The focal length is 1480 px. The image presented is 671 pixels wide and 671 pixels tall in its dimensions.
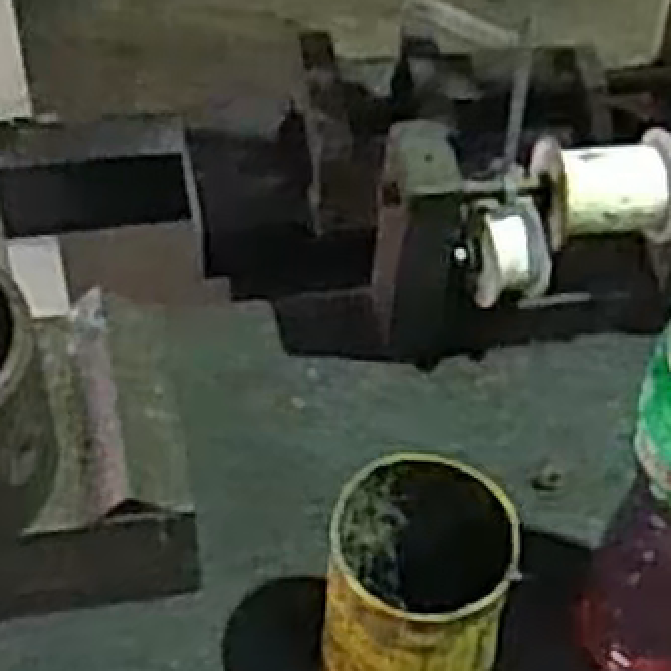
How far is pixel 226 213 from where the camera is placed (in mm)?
1072

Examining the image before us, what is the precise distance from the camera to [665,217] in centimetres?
70.1

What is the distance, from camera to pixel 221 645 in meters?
0.669

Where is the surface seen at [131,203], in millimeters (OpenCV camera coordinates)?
(-183, -118, 1333)

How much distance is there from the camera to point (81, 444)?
0.649 meters

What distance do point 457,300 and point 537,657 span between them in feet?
0.587

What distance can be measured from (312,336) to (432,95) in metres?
0.335

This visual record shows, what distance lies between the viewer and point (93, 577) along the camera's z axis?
63.3cm

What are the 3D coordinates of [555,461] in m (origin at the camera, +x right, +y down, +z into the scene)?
(0.110, 0.063, 0.742)

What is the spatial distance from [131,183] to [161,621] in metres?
0.710

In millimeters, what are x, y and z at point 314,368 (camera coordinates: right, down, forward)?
(-11, 17, 765)

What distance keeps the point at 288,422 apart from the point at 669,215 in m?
0.216

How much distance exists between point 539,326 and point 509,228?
2.71 inches

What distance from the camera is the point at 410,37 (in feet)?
3.681

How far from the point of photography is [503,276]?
0.710 meters

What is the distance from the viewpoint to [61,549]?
62.2 cm

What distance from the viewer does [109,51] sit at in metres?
2.311

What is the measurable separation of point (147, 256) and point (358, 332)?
24.66 inches
